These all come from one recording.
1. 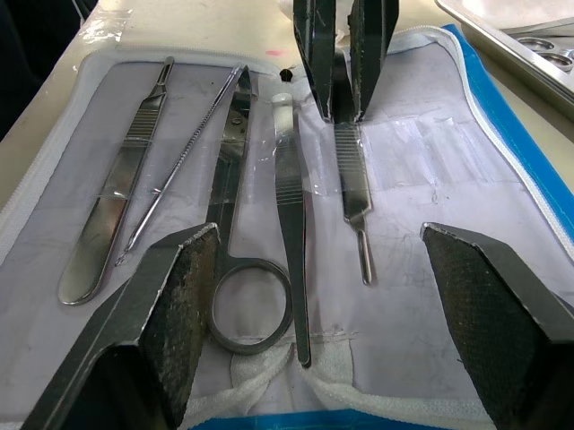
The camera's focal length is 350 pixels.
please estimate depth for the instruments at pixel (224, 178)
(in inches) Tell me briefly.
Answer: Roughly 4.4in from the viewpoint.
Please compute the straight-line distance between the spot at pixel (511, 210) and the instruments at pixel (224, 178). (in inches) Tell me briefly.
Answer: Best guess: 3.3in.
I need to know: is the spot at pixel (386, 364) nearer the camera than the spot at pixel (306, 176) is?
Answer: yep
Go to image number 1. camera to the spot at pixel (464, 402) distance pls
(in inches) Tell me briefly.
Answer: 2.8in or so.
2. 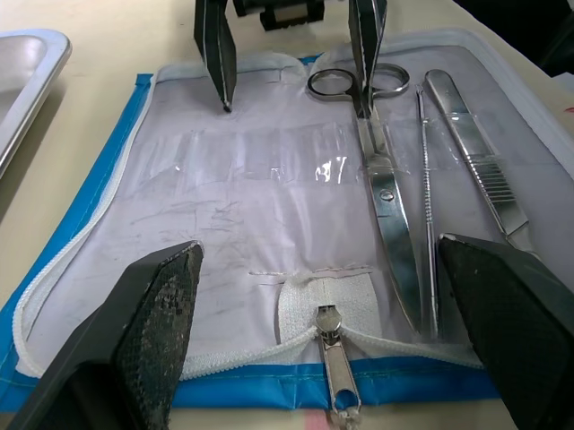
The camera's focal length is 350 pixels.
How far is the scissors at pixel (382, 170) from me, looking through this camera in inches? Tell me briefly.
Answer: I'd estimate 4.9in.
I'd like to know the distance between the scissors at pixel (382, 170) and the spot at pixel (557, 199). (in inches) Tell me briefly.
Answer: The distance is about 2.1in.
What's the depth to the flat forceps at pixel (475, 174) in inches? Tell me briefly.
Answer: Approximately 4.7in.
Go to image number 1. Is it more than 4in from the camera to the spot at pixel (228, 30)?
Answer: yep
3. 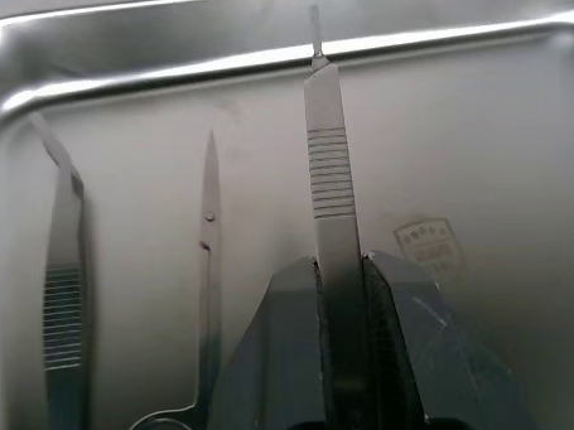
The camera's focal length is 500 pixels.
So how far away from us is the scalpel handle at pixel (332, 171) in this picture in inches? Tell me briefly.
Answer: The scalpel handle at pixel (332, 171) sits about 4.0in away.
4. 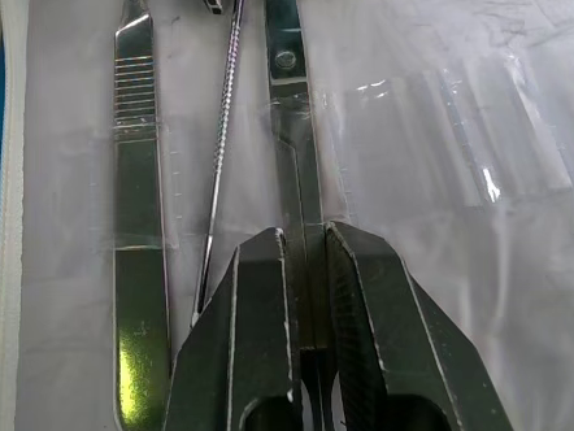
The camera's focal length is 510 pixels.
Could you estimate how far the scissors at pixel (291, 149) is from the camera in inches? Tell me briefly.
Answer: Depth: 4.1in.
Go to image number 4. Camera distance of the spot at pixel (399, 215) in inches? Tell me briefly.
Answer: It's roughly 3.9in from the lens.
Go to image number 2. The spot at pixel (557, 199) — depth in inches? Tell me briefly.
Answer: Roughly 4.2in.
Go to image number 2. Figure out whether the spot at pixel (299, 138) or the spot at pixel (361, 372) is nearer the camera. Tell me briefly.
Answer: It looks like the spot at pixel (361, 372) is nearer.
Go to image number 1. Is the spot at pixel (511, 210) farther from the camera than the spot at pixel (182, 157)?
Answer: nope
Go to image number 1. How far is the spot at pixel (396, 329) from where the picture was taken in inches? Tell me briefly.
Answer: About 3.2in from the camera.
